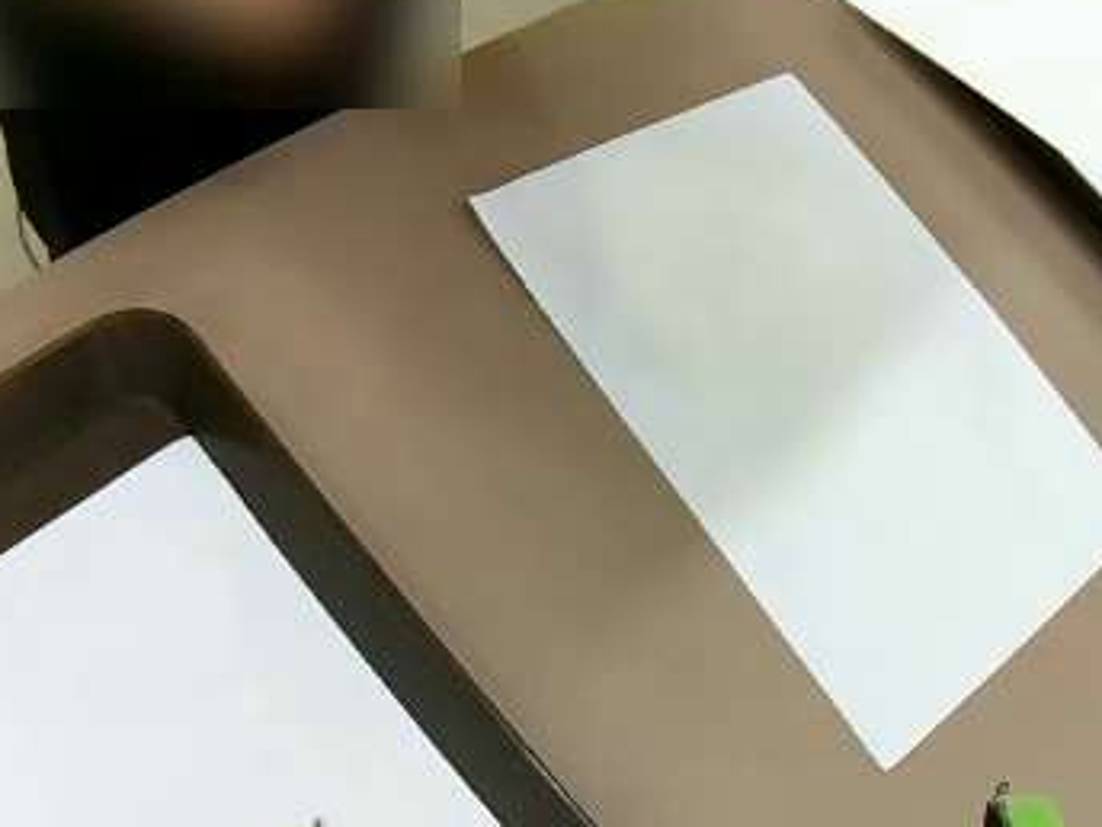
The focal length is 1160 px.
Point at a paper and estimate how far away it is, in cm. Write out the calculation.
Position in the image: (853, 427)
Endpoints: (637, 131), (1018, 646)
Size in the image = √((1018 − 637)² + (646 − 131)²) = 641 px
Physical size ≈ 29.5 cm
Distance = focal length × physical size ÷ size in the image = 1160 × 29.5 ÷ 641 = 53.4 cm
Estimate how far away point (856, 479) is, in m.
0.49
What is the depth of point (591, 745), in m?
0.41
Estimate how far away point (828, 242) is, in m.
0.54
